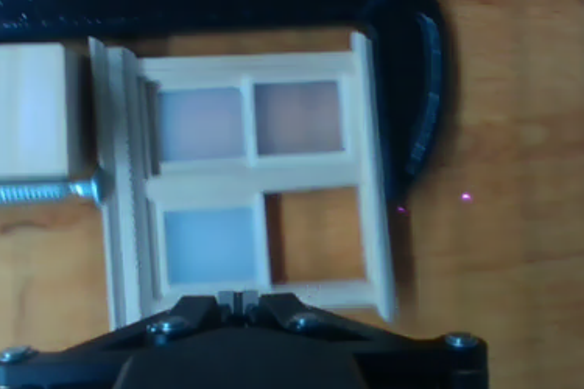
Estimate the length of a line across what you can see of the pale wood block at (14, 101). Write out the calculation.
True size ≈ 6.5 cm
Edges: (14, 45), (14, 184)
Apparent size = 184 − 45 = 139 px
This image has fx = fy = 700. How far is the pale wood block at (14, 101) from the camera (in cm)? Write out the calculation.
Depth = focal length × true size ÷ apparent size = 700 × 6.5 ÷ 139 = 32.7 cm
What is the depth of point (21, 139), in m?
0.328
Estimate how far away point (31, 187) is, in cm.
35.9
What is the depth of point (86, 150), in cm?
36.0
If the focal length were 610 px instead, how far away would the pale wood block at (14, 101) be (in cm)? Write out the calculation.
Depth = focal length × true size ÷ apparent size = 610 × 6.5 ÷ 139 = 28.5 cm
